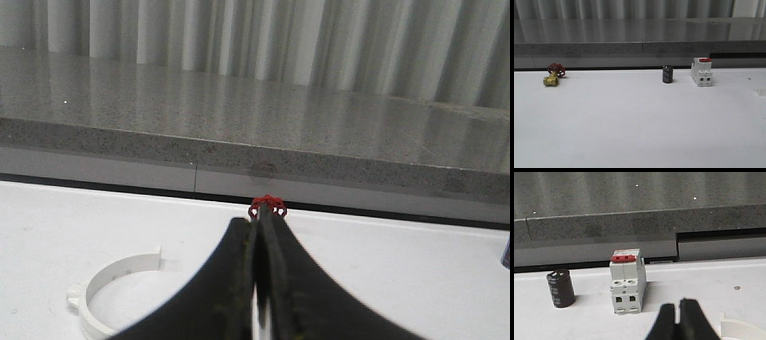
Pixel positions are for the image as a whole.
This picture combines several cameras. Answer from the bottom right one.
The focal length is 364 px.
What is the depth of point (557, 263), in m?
0.61
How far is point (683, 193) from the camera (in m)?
0.64
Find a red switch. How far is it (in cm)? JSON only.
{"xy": [625, 258], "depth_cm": 47.4}
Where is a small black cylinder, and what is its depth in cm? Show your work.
Position in the image: (561, 288)
Opposite edges: (556, 269), (565, 307)
Apparent size = sqrt((565 - 556)**2 + (307 - 269)**2) = 39 px
Physical size ~ 5.4 cm
Distance from the camera = focal length * physical size / apparent size = 364 * 5.4 / 39 = 50.4 cm
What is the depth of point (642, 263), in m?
0.51
